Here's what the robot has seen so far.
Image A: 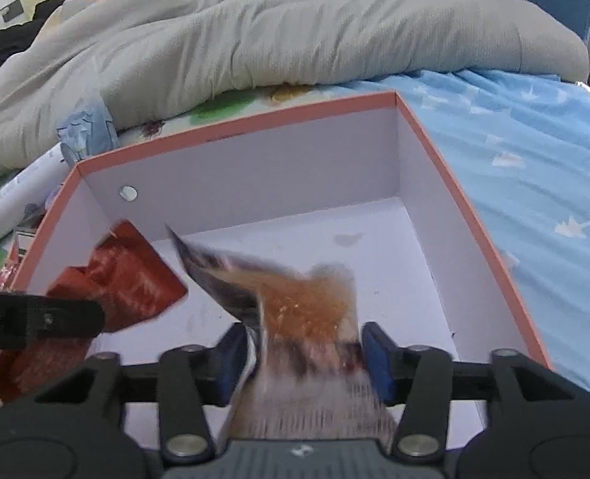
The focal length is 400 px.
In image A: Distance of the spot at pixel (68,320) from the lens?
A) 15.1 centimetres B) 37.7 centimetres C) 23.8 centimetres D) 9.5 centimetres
A
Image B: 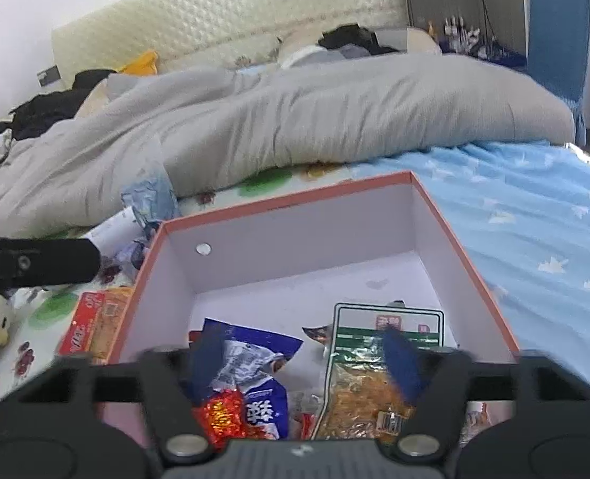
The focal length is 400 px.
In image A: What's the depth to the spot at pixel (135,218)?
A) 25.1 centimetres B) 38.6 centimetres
B
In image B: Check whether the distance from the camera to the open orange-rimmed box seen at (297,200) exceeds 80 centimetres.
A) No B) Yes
A
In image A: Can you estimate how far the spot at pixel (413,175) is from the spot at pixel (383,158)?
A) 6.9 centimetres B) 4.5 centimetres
B
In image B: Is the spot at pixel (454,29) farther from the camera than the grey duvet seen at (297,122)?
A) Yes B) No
A
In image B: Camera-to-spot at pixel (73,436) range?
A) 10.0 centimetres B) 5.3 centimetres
B
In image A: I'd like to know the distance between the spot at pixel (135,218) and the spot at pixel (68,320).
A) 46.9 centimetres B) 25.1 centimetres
B
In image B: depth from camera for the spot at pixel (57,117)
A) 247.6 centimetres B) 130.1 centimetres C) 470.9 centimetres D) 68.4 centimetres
B
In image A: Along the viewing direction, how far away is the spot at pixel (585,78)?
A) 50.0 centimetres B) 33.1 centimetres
A
